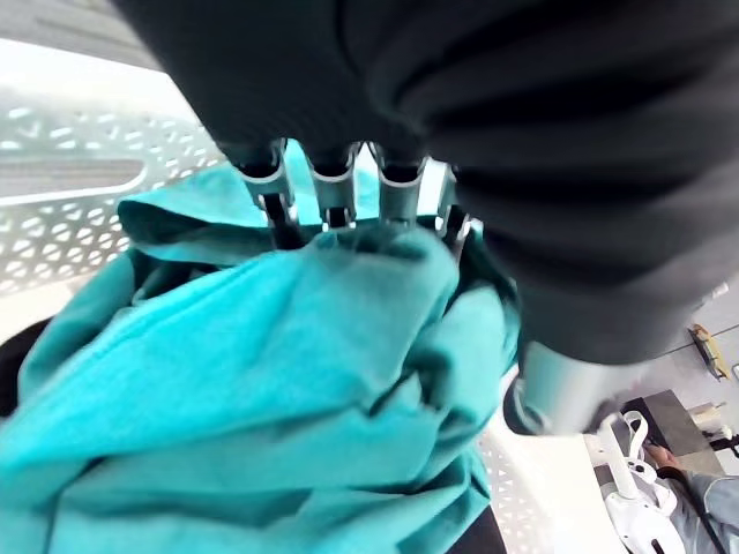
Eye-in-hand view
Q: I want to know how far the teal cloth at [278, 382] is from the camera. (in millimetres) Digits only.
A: 76
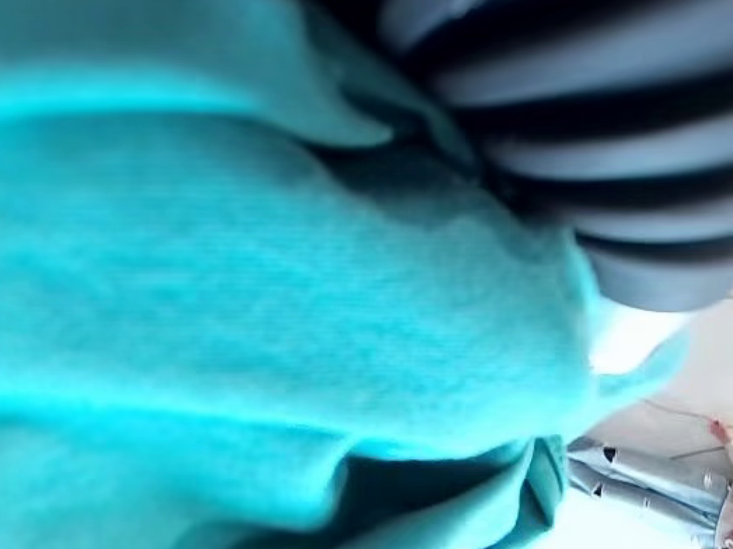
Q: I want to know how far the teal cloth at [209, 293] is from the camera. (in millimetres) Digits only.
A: 61
